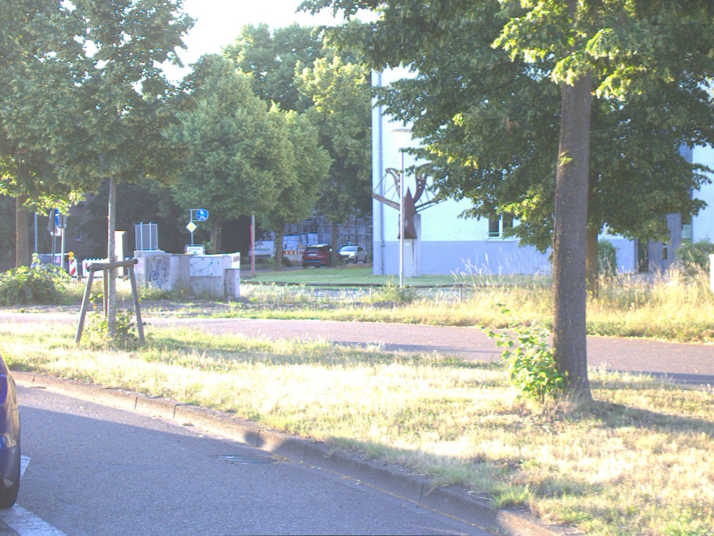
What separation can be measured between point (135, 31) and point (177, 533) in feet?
44.8

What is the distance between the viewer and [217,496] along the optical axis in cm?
889

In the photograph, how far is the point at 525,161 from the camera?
27.3 metres

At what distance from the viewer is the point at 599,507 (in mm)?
7856

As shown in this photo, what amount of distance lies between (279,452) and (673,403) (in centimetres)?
371

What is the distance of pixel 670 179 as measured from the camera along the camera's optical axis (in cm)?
2486

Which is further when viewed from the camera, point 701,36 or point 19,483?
point 701,36

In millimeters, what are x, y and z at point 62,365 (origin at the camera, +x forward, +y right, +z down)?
(17217, -3326, 1092)

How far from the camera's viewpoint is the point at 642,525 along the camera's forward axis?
755cm

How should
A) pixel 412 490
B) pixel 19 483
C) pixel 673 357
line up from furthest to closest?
pixel 673 357
pixel 412 490
pixel 19 483

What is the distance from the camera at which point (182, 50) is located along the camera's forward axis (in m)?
21.3

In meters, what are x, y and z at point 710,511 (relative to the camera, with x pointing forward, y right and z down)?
(7.84, 1.81, 1.24)

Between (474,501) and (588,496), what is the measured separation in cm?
77

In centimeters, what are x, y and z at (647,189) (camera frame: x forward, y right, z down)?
(2499, 474, -127)

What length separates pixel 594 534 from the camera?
7.34 meters

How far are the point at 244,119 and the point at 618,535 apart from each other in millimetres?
70363

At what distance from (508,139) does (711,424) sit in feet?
44.5

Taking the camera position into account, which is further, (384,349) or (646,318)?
(646,318)

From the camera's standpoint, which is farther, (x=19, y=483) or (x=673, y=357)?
(x=673, y=357)

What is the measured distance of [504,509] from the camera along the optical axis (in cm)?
828

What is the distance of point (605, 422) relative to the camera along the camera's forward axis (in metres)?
11.6

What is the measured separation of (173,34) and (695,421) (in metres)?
10.5

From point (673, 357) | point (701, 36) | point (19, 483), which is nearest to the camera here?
point (19, 483)
